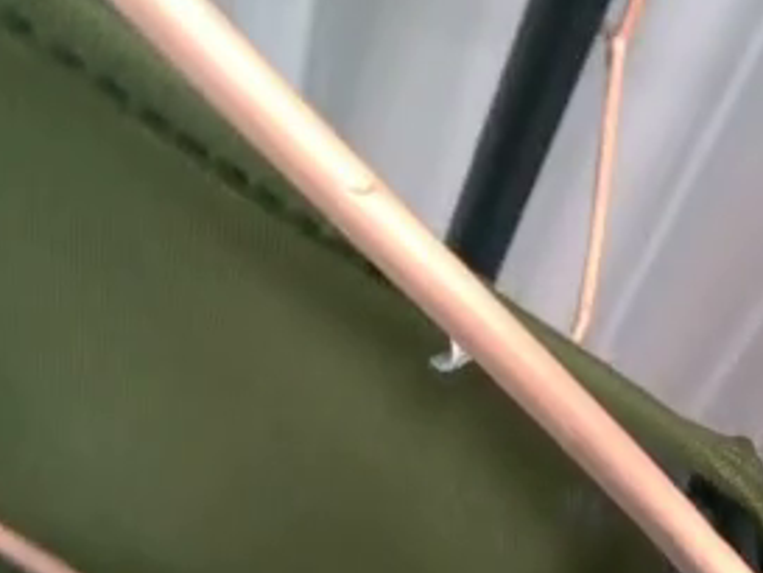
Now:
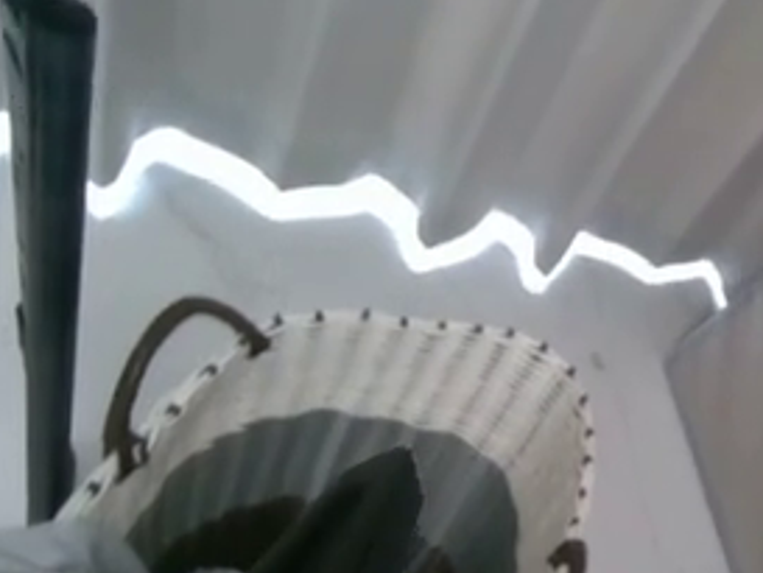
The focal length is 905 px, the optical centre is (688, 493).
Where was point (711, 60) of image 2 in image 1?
out of view
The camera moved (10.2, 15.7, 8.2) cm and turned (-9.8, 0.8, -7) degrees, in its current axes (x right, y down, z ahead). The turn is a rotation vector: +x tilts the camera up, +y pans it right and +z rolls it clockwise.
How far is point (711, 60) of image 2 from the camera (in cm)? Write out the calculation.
In image 1: out of view, so can't triangulate
Depth: about 121.3 cm
